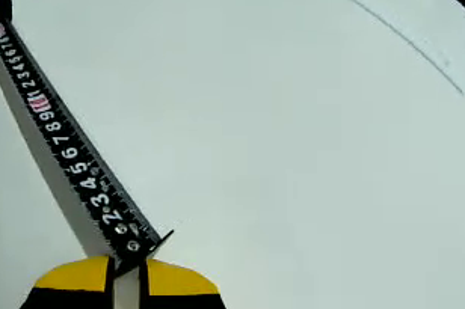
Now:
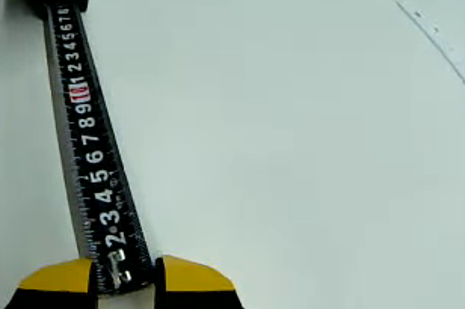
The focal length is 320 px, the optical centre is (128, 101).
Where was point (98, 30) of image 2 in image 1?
[27, 33]
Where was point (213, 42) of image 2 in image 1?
[125, 23]
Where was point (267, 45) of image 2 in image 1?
[173, 17]
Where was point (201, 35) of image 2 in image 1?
[114, 20]
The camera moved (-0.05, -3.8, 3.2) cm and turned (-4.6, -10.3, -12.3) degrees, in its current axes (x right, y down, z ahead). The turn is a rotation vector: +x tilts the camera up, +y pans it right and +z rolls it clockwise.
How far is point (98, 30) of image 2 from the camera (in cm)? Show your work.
In image 1: (27, 33)
Lens distortion: too large to triangulate
Depth by eye ≈ 22.1 cm
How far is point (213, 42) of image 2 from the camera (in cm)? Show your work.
In image 1: (125, 23)
Lens distortion: small
Without the rotation = (125, 23) rotated by (4.6, 10.3, 12.3) degrees = (204, 1)
Disparity in y = 1 - 42 = -41 px
Pixels from centre = 1 - 101 = -100 px
Depth = (focal length * move down - pixels from centre * move ahead) / disparity = (320 * (-3.8) - (-100) * 3.2) / (-41) = (-1216 - (-320)) / (-41) = -896 / (-41) = 21.9 cm
